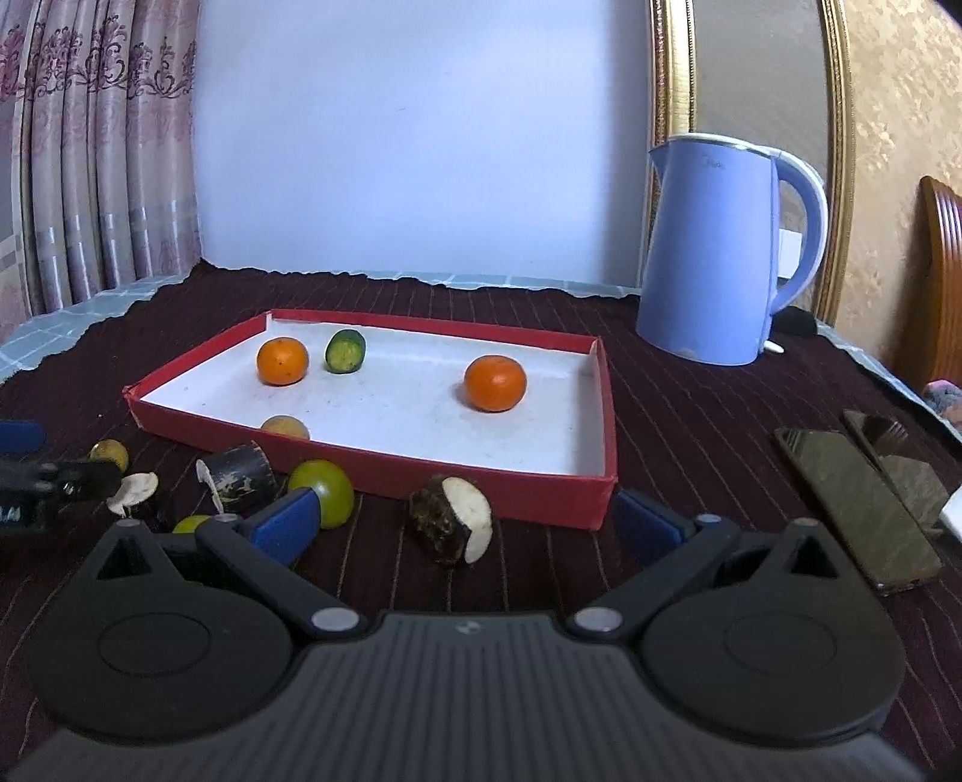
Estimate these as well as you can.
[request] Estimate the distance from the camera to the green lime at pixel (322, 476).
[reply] ~19.6 cm.
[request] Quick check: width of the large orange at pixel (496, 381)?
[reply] ~4.2 cm.
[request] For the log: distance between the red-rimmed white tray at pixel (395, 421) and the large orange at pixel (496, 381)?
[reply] ~7.0 cm.
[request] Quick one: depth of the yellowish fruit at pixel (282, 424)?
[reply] ~23.6 cm.
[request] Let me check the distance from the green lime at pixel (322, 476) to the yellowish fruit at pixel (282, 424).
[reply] ~5.8 cm.
